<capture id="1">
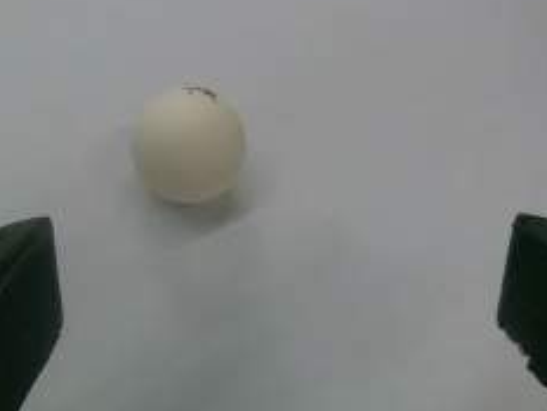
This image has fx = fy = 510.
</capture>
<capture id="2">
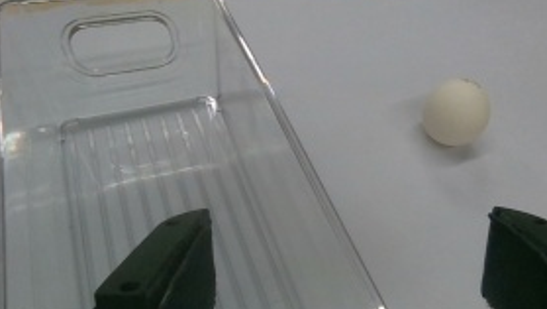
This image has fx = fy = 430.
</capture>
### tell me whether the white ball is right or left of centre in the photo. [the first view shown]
left

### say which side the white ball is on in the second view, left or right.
right

